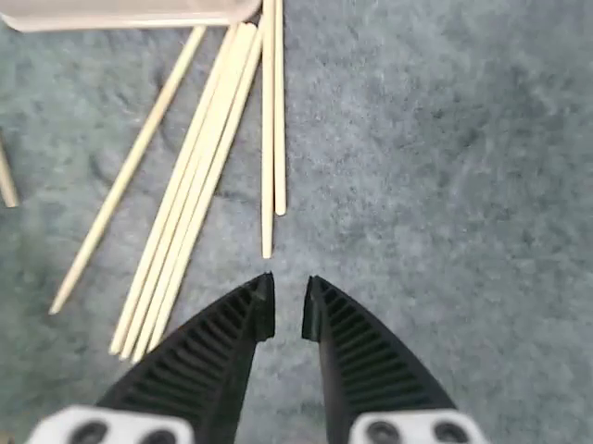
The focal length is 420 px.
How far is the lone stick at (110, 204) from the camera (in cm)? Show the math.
Physical size ≈ 18.3 cm
Edges: (54, 313), (201, 28)
Size in the image = √((201 - 54)² + (313 - 28)²) = 321 px
Depth = focal length × physical size / size in the image = 420 × 18.3 / 321 = 23.9 cm
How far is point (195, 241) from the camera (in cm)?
23.5
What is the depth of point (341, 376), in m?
0.090
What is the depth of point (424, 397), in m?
0.084
